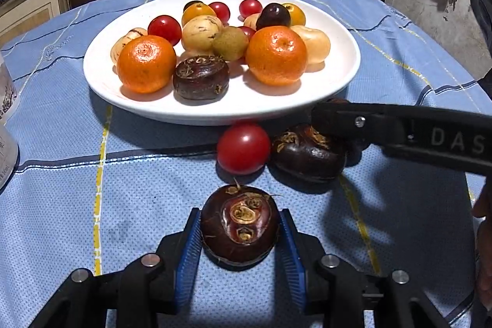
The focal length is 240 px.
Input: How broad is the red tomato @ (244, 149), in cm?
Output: 2.9 cm
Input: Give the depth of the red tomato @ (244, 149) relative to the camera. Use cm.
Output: 12.8 cm
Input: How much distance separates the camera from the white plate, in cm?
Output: 17.4 cm
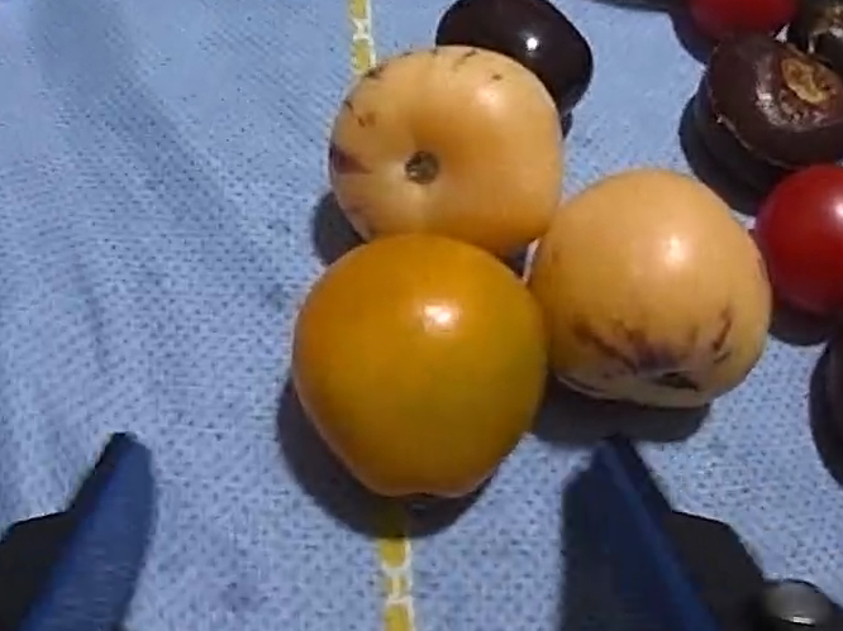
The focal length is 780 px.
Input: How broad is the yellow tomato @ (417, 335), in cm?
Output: 3.7 cm
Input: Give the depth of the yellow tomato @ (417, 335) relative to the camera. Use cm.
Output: 10.2 cm
